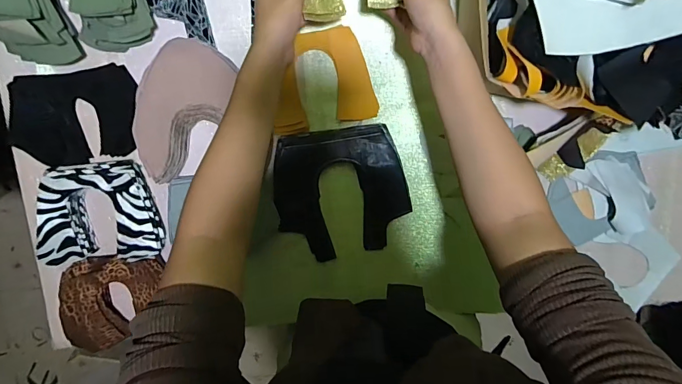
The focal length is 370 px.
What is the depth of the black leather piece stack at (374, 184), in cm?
54.4
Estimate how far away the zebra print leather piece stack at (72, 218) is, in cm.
52.3
